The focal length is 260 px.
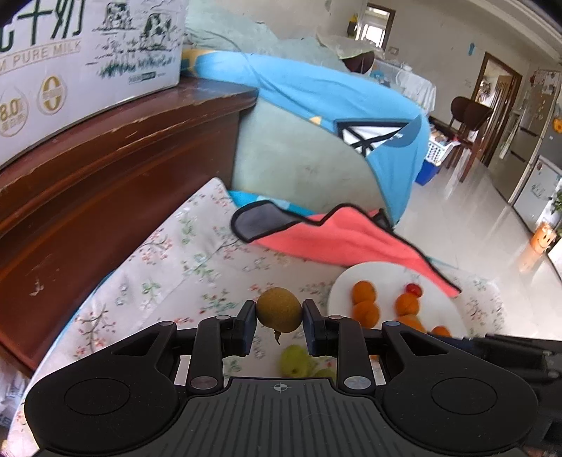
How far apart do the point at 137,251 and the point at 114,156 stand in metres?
0.116

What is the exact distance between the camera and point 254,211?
375mm

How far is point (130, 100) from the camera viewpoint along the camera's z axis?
0.222 metres

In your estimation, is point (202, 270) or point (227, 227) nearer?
point (202, 270)

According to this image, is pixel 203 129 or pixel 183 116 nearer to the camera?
pixel 183 116

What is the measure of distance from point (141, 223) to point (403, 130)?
383mm

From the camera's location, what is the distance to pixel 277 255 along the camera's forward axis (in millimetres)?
355

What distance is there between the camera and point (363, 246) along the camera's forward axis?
0.368m

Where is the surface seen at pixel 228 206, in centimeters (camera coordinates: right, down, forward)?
(-8.2, -5.6, 39.6)

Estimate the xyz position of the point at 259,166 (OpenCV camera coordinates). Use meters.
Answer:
(-0.041, -0.139, 0.464)

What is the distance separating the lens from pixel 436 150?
4.722ft

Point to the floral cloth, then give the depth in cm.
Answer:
(183,253), 29.9 cm

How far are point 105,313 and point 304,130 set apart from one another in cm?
37.9

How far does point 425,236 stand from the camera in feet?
3.721

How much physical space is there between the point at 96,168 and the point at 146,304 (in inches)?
5.97

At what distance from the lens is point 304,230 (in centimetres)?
34.3

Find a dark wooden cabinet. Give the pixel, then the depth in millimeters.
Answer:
[105, 169], 186 millimeters

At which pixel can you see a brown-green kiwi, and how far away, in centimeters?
[278, 308], 13.9 centimeters

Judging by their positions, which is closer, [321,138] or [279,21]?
[321,138]

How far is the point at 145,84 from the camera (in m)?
0.236
